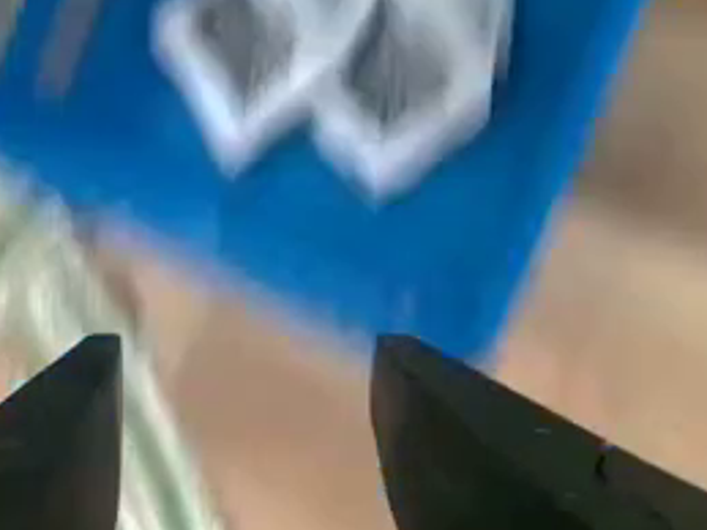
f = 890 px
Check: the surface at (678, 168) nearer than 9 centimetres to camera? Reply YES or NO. NO
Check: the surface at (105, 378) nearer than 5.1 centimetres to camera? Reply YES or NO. NO
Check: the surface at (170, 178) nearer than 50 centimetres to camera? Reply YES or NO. YES
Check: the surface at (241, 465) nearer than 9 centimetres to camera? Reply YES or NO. NO
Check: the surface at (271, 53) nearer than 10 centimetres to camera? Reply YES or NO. NO
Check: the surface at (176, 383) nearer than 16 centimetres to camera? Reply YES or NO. NO
